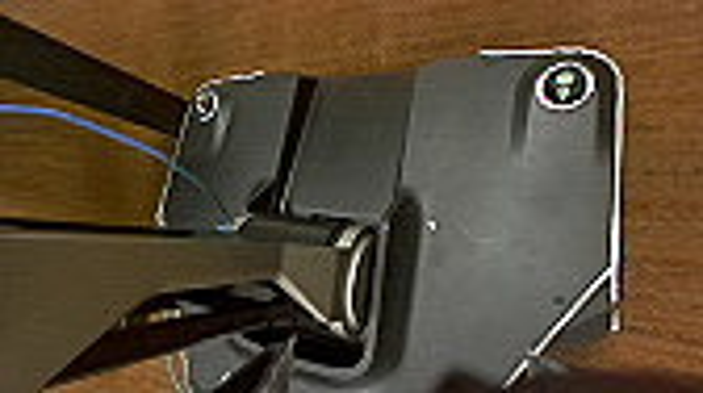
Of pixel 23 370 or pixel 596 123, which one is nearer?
pixel 23 370

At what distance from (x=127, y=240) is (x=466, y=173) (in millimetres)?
356

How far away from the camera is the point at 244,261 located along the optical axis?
28.1 cm

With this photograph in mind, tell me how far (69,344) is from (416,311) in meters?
0.327

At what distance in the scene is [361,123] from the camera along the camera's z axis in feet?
1.871

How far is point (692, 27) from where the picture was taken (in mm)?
471

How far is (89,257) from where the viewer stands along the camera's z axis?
18.3 centimetres

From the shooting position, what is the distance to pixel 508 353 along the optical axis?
0.384 meters

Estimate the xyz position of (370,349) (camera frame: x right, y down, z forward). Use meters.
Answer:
(0.021, 0.167, 0.411)

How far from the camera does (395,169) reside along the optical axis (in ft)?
1.693

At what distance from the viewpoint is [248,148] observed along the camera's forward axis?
23.53 inches

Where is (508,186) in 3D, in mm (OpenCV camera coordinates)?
(177, -11, 424)

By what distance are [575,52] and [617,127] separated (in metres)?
0.099

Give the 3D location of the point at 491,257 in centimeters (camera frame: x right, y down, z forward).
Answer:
(15.4, 6.7, 41.2)

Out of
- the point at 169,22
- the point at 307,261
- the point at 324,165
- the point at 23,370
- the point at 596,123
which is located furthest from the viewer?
the point at 169,22

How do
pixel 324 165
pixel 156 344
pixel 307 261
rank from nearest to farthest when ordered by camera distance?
1. pixel 156 344
2. pixel 307 261
3. pixel 324 165

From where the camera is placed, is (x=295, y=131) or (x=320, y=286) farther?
(x=295, y=131)

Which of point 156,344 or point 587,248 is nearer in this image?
point 156,344

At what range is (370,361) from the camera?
407mm

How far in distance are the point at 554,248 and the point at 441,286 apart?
0.123 metres

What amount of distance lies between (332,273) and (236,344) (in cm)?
24.2

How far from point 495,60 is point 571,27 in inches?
7.62

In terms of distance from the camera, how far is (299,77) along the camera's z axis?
23.39 inches
